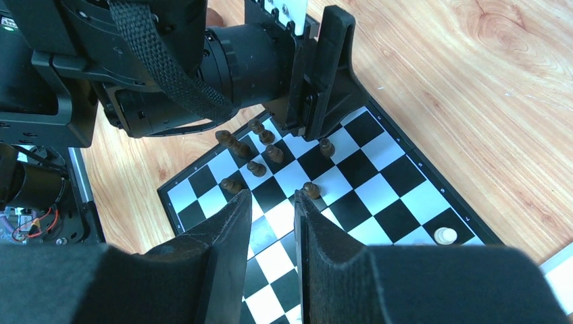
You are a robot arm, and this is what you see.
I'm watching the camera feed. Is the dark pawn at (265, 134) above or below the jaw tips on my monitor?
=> Above
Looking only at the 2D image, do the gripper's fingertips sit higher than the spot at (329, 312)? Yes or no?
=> Yes
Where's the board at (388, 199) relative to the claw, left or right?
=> Right
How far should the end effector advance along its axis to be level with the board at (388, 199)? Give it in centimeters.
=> 7.5 centimeters
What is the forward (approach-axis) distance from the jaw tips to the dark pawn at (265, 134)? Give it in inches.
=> 6.0 inches
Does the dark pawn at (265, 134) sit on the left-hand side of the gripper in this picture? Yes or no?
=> Yes
